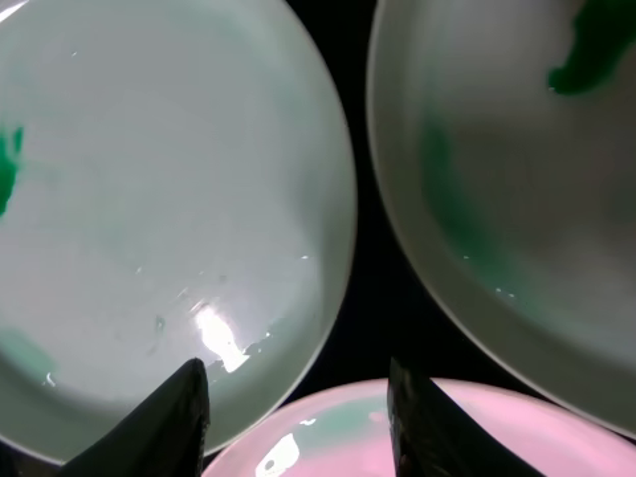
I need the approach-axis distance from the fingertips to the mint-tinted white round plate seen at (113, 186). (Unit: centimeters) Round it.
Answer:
8 centimeters
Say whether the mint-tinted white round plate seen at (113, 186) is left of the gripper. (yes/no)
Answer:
yes
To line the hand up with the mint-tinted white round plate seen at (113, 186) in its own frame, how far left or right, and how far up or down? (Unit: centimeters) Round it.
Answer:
left: 7 centimeters, up: 2 centimeters
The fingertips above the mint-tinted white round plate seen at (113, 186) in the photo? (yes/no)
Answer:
no
